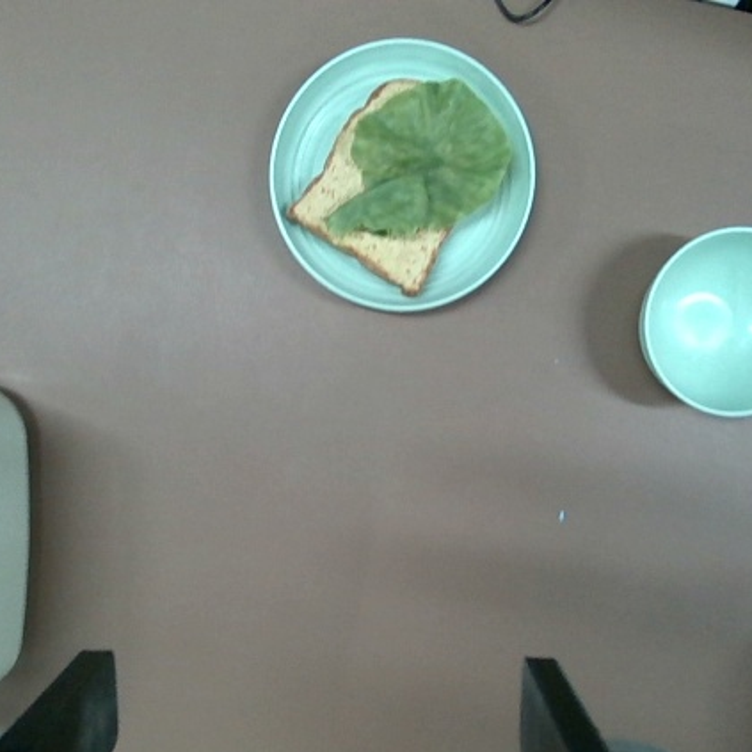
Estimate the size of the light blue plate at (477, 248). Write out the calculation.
True size ~ 20.6 cm
Edges: (402, 40), (402, 312)
Apparent size = 312 - 40 = 272 px
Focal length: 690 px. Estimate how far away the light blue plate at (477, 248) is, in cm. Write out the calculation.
Distance = focal length * true size / apparent size = 690 * 20.6 / 272 = 52.3 cm
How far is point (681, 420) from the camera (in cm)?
55.4
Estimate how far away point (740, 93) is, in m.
0.532
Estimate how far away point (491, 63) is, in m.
0.532
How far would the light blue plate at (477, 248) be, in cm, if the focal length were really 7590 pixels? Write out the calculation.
Distance = focal length * true size / apparent size = 7590 * 20.6 / 272 = 574.8 cm
